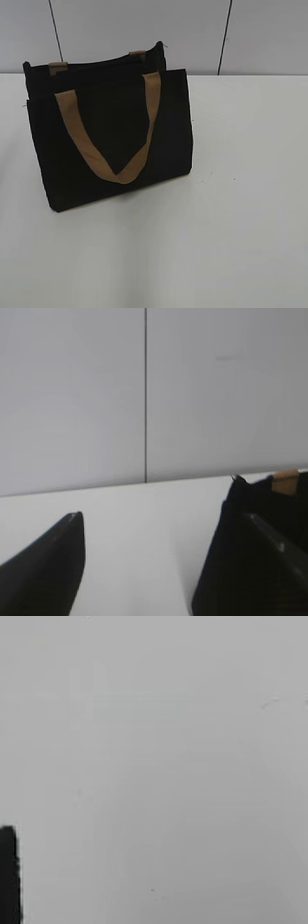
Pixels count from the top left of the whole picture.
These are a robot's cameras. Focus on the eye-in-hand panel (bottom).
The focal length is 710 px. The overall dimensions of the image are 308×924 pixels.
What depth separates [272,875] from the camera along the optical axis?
324mm

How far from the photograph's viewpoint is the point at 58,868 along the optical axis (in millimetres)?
328

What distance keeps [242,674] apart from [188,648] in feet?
0.113

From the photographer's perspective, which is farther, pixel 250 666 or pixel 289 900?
pixel 250 666

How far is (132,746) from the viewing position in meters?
0.361

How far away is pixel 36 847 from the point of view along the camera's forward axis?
0.333 m

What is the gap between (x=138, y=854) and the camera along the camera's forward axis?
33.1cm

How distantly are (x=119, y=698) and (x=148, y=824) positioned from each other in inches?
2.99

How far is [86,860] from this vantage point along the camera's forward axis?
33.0cm

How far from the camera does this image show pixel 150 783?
350 millimetres

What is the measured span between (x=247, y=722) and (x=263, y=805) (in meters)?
0.049

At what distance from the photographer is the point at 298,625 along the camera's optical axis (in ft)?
1.314

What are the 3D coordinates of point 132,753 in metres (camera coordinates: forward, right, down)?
(0.359, -0.011, -0.008)

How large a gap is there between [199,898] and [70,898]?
0.057 meters

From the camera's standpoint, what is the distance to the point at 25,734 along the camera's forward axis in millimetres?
366

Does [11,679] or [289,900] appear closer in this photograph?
[289,900]

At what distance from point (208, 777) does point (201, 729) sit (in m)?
0.029

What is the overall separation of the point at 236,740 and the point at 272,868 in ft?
0.232

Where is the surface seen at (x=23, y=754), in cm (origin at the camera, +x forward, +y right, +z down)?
(36.0, -6.5, -0.8)

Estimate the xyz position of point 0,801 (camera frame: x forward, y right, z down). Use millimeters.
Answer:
(346, -73, 15)
